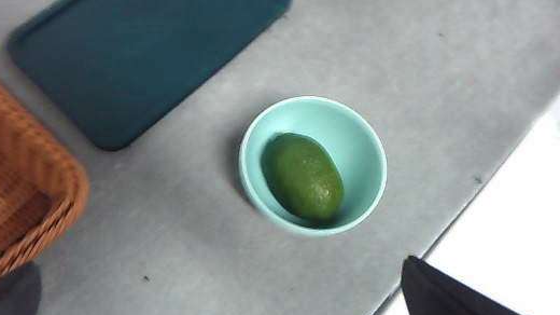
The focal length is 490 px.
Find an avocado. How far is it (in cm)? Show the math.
Position in the image: (299, 173)
Opposite edges: (268, 142), (336, 210)
Size in pixels = sqrt((336 - 268)^2 + (210 - 142)^2) = 96 px
Physical size: about 8.2 cm
Depth = focal length * physical size / size in pixels = 490 * 8.2 / 96 = 41.9 cm
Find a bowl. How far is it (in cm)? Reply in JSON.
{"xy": [336, 126], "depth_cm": 43.8}
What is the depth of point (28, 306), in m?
0.115
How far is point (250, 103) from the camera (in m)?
0.482
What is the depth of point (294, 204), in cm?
40.4
